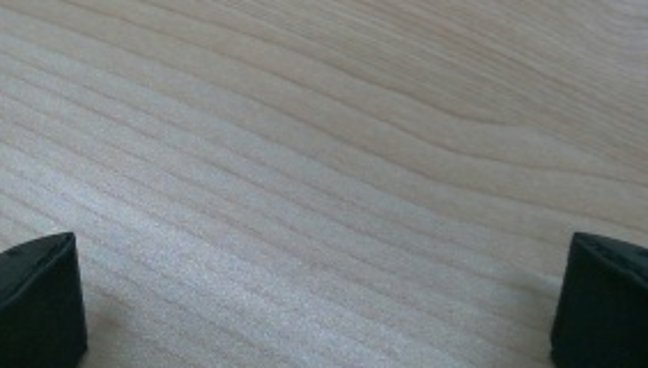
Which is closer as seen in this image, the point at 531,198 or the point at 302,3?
the point at 531,198

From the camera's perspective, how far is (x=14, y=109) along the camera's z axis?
0.114 m

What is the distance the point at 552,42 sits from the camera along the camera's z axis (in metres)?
0.136

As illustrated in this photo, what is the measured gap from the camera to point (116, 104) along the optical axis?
0.384ft

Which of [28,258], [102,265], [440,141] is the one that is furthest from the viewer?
[440,141]

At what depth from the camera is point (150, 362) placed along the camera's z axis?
0.296ft

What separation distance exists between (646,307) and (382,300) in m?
0.044

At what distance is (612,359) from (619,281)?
0.040 ft

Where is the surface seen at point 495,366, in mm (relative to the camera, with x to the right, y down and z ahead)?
(32, 35, 96)

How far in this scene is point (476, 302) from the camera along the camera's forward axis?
0.335ft

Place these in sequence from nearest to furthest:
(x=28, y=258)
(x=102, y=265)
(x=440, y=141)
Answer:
(x=28, y=258), (x=102, y=265), (x=440, y=141)

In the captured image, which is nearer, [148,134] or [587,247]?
[587,247]

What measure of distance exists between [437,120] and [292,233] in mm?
45

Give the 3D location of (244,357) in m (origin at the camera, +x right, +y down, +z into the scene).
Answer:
(-0.015, 0.033, 0.092)

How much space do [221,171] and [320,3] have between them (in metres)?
0.056

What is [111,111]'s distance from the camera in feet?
0.381

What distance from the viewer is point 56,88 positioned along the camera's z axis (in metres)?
0.118

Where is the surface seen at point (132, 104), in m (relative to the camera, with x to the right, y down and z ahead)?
(-0.046, -0.019, 0.117)

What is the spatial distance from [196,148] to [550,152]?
0.266ft

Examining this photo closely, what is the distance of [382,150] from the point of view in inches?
4.61

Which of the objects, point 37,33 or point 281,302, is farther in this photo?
point 37,33

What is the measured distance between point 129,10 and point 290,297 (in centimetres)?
8.9

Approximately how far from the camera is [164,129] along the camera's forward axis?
115 millimetres
